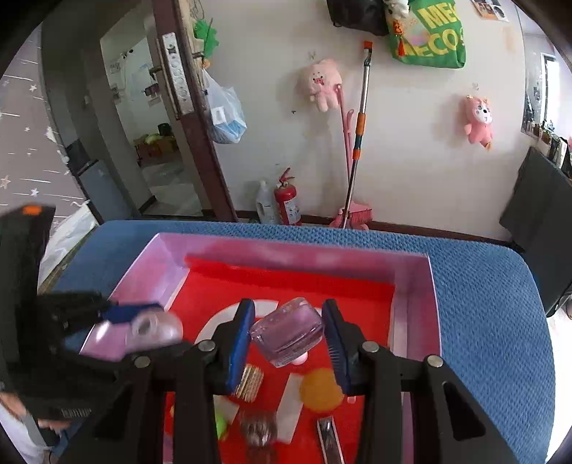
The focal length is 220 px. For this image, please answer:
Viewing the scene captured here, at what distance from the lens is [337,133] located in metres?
0.971

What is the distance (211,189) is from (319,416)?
1.948 feet

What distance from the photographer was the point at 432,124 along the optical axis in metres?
0.759

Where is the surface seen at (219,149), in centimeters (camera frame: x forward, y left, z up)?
(125.5, 40.5, 50.7)

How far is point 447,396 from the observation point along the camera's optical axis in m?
0.043

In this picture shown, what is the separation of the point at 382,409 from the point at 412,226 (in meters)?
1.338

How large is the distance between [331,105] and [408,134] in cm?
37.6

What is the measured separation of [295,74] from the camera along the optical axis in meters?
0.828

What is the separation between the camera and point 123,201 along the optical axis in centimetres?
180.6

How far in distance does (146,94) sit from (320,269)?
4.802 metres

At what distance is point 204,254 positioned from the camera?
0.252 m

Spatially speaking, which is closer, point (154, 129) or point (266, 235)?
point (266, 235)

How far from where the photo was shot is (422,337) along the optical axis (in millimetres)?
135

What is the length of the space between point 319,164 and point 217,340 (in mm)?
1140

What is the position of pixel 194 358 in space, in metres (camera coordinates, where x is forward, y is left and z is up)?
(0.064, 0.032, -0.043)

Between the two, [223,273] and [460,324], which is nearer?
[460,324]

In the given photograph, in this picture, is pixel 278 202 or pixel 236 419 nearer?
pixel 236 419

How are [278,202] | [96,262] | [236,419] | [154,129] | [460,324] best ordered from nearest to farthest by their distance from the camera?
[236,419] < [460,324] < [96,262] < [278,202] < [154,129]

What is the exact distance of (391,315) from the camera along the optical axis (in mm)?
190

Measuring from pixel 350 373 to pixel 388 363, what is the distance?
0.045 ft

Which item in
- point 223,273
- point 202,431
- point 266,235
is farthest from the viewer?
point 266,235

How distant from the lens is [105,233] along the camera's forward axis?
1.411 ft

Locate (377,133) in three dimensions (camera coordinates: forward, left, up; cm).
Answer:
(89.2, -41.4, 46.1)
